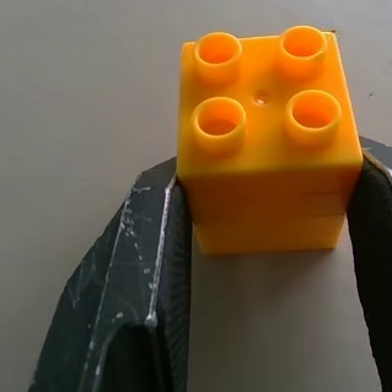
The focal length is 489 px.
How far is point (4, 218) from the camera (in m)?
0.117
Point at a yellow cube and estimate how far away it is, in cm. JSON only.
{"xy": [263, 140], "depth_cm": 8.5}
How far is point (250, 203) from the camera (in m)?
0.091
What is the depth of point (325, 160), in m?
0.081
